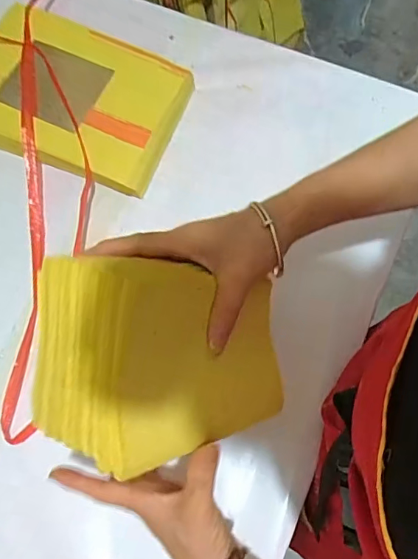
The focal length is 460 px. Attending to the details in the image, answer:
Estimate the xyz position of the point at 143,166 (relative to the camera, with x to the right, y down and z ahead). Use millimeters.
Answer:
(-66, -115, 524)

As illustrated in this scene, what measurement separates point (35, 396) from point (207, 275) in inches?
5.59

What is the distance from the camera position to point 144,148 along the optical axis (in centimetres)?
52.7

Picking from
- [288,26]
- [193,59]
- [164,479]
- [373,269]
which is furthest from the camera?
[288,26]

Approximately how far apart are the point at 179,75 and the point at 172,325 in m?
0.376

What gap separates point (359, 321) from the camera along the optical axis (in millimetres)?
483

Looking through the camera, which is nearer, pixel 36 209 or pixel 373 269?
pixel 373 269

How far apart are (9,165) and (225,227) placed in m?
0.431

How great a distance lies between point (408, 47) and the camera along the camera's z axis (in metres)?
1.811

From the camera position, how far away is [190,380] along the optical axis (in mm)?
300

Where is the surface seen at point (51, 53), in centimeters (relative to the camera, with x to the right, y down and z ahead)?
(-17.1, -24.6, 58.4)

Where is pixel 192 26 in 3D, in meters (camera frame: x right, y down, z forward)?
(-0.015, -0.306, 0.630)

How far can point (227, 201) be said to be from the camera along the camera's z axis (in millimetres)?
581

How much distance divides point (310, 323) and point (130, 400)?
0.274 metres

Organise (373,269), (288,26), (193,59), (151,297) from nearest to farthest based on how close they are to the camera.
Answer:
1. (151,297)
2. (373,269)
3. (193,59)
4. (288,26)

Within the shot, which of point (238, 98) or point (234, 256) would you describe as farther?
point (238, 98)

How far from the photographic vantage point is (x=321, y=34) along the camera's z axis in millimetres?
1796

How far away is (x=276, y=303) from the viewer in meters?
0.491

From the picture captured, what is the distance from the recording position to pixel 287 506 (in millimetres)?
420

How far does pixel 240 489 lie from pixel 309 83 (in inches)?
18.76

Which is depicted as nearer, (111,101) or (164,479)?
(164,479)

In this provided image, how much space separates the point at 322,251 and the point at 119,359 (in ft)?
0.970

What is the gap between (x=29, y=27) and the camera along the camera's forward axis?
59.5 centimetres
